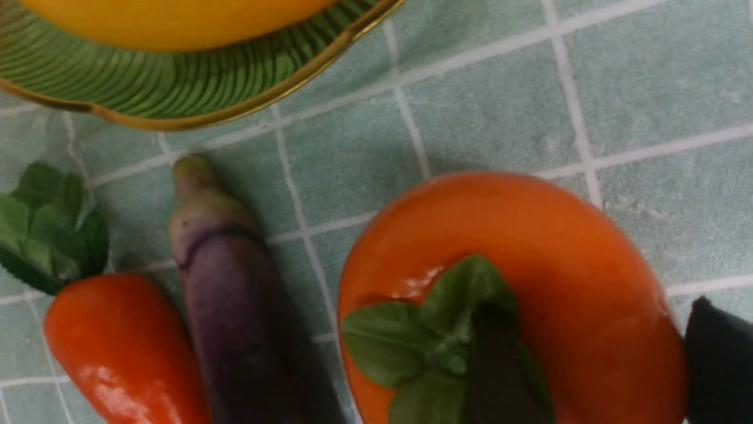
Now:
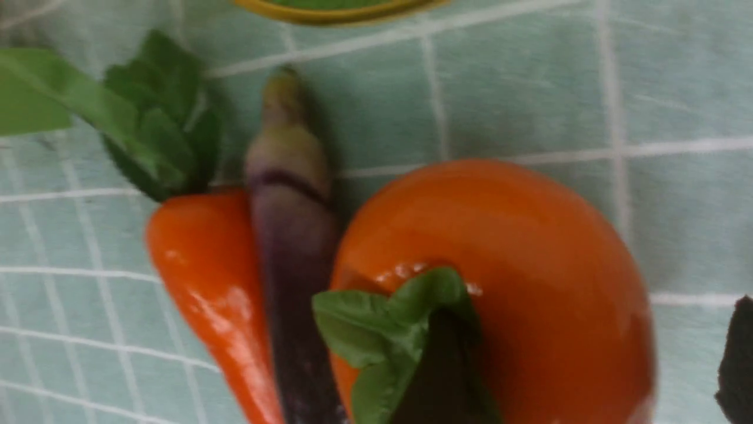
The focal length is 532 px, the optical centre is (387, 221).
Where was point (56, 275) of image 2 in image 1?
out of view
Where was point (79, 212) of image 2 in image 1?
out of view
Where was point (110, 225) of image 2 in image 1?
[10, 332]
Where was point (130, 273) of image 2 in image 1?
[31, 378]
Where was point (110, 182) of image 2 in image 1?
[7, 291]
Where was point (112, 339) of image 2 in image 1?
out of view
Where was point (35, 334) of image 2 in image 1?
out of view
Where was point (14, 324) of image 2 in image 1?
out of view
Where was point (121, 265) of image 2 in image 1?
[22, 371]
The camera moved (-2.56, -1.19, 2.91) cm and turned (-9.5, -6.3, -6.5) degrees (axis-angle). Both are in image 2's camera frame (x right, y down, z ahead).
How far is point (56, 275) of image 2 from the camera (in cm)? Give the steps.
In image 1: out of view, so can't triangulate
Estimated depth ≈ 29.2 cm
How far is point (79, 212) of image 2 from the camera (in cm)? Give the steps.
In image 1: out of view, so can't triangulate
Estimated depth ≈ 26.4 cm
